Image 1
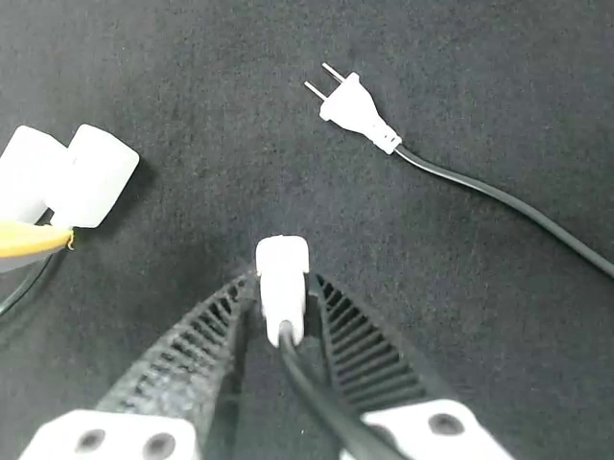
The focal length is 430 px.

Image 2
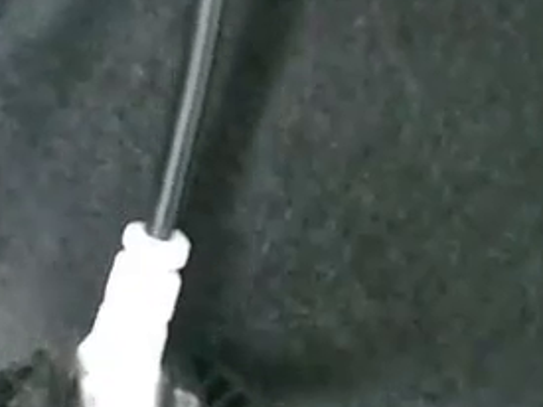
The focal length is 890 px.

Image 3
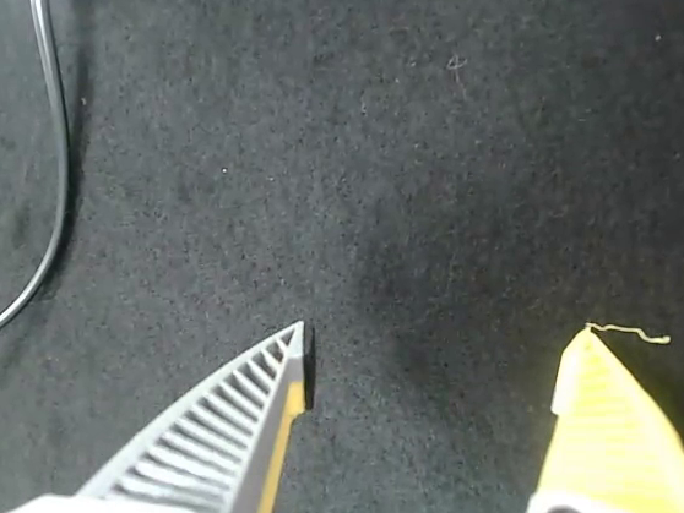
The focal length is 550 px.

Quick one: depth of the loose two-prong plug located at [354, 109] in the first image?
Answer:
20.6 cm
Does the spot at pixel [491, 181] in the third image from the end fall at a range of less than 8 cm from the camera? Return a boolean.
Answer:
false
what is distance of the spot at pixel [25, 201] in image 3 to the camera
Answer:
22.0 cm
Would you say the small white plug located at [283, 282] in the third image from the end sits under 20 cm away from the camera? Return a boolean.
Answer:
true
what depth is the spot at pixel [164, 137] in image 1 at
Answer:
23.2 cm
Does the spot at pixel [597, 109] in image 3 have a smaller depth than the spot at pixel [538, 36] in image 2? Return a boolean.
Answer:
false
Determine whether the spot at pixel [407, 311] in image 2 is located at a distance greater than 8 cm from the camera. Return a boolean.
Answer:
true
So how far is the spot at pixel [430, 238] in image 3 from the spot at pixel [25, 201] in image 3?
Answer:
16.5 cm
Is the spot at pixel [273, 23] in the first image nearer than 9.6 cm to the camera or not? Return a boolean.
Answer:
false
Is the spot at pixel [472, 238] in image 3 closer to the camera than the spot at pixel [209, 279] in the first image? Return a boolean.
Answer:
true
